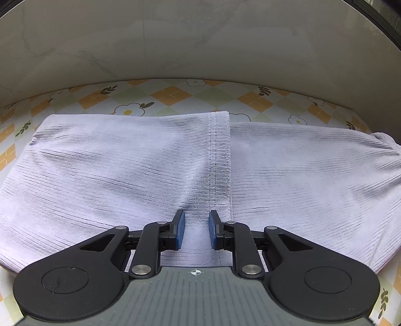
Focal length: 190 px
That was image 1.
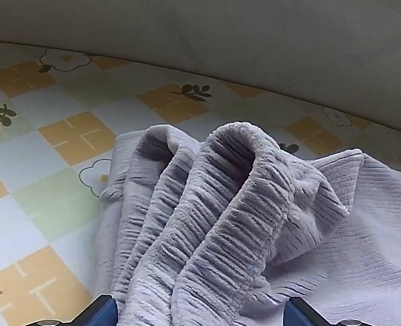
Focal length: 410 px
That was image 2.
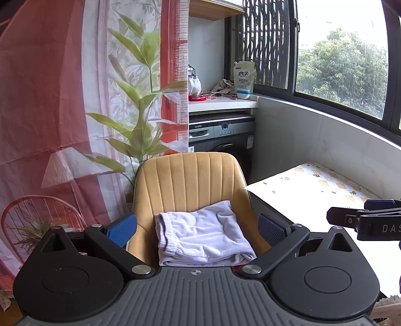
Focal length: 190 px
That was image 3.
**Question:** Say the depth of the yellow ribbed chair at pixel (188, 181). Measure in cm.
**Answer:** 67.0 cm.

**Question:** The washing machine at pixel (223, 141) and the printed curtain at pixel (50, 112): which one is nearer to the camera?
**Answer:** The printed curtain.

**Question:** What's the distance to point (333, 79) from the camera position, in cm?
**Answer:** 73.9 cm.

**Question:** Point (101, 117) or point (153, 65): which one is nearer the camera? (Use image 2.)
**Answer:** Point (101, 117).

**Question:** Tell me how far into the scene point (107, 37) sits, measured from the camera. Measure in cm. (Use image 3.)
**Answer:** 37.7 cm.

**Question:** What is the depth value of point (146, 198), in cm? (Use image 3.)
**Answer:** 62.0 cm.

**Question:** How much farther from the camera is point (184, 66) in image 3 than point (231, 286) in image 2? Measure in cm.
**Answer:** 39.8 cm.

